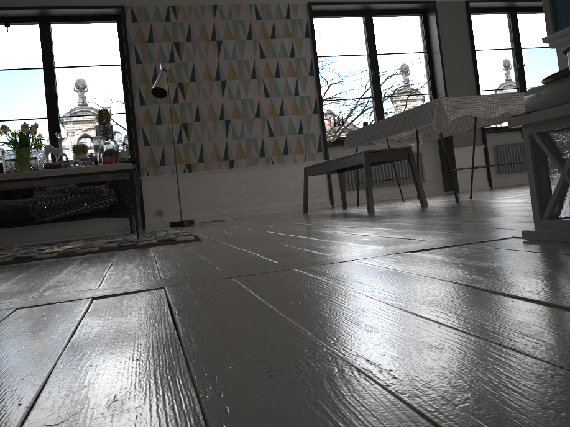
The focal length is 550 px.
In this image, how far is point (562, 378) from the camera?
481 millimetres

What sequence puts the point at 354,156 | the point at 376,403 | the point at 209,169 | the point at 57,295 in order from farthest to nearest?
the point at 209,169 → the point at 354,156 → the point at 57,295 → the point at 376,403

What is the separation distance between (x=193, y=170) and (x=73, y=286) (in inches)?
200

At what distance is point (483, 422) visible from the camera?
41 cm

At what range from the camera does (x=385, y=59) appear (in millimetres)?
40771

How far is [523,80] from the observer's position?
7.92 metres

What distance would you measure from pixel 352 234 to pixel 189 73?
4.82 meters

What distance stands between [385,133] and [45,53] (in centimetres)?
410

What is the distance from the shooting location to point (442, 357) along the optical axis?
57 cm

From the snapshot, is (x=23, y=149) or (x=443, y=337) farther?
(x=23, y=149)

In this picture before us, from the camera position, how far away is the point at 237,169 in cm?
663

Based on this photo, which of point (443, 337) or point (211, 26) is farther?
point (211, 26)

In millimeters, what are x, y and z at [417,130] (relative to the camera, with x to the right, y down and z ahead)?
(1408, -889, 5805)

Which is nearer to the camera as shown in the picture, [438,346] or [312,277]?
[438,346]

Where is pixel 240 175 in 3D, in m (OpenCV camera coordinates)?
(-0.54, -0.46, 6.65)

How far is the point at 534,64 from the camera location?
44104 mm

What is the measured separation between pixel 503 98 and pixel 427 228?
242 centimetres

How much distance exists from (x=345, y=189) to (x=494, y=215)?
15.7 ft

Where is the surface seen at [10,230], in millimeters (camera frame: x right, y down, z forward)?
(-3125, 192, 6274)

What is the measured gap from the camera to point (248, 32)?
6.68m

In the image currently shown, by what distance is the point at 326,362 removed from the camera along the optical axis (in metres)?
0.59

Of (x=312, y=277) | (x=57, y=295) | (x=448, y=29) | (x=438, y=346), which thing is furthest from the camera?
(x=448, y=29)

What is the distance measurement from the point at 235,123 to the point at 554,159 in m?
5.53
